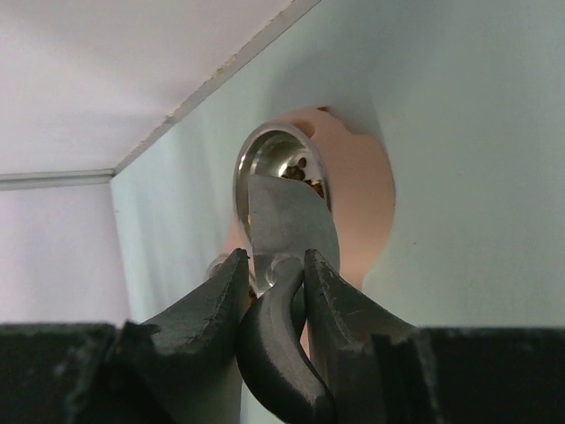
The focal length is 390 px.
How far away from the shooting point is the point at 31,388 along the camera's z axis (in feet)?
0.102

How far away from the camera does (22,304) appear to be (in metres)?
0.807

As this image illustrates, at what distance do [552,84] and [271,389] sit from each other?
0.725 feet

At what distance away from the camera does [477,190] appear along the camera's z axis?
0.247 m

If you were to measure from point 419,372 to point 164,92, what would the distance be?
0.547 metres

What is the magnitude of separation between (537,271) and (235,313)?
204 mm

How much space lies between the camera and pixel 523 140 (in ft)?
0.732

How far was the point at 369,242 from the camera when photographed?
30.0 cm

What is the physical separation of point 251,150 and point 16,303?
73.9 cm

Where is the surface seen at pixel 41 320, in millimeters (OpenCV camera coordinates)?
(-523, 235, 825)

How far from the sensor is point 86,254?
35.24 inches

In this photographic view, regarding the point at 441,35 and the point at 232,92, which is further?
the point at 232,92

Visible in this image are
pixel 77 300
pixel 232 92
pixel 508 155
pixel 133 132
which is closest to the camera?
pixel 508 155

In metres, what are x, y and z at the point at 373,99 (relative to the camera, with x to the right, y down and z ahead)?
(0.070, -0.088, 0.301)

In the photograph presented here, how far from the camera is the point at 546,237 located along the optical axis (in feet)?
0.719

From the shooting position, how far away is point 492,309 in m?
0.247

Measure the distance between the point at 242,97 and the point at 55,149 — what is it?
1.449ft

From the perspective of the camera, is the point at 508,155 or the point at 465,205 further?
the point at 465,205

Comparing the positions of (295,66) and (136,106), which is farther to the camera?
(136,106)

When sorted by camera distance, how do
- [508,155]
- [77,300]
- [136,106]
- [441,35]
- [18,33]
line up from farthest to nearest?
1. [77,300]
2. [136,106]
3. [18,33]
4. [441,35]
5. [508,155]

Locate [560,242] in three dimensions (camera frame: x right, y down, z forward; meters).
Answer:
(0.154, 0.017, 0.214)

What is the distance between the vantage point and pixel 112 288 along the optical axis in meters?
0.919

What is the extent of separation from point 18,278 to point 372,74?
33.50 inches
